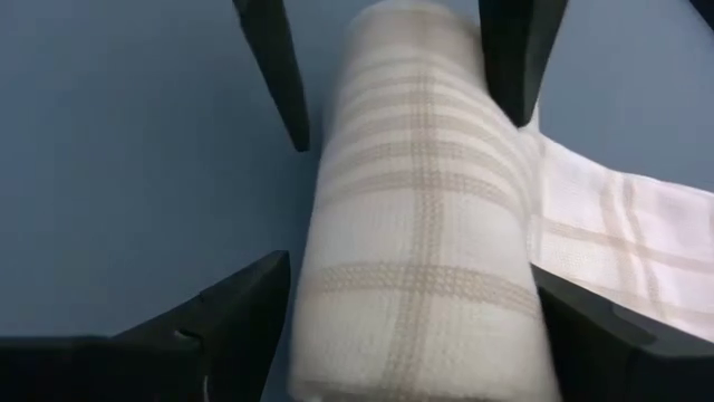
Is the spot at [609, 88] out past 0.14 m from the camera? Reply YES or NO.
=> YES.
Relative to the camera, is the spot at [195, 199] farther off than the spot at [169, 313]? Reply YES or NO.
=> YES.
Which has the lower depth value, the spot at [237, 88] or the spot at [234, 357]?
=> spot at [234, 357]
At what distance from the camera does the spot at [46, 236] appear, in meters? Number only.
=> 0.111
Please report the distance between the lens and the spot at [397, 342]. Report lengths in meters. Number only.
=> 0.067
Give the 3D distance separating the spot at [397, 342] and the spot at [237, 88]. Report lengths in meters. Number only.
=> 0.123
